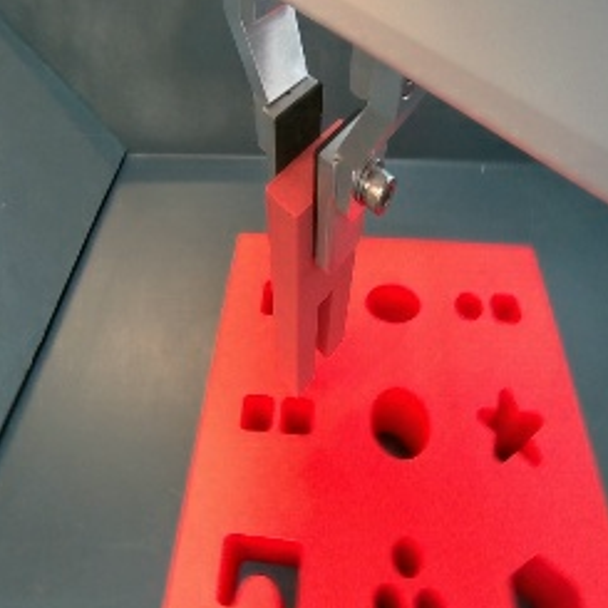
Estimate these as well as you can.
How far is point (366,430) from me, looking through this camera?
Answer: About 230mm
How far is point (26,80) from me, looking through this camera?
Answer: About 381mm
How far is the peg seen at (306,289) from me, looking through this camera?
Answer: About 154mm
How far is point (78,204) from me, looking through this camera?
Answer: About 378mm
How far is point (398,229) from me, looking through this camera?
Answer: About 378mm
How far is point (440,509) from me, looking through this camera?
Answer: About 208mm
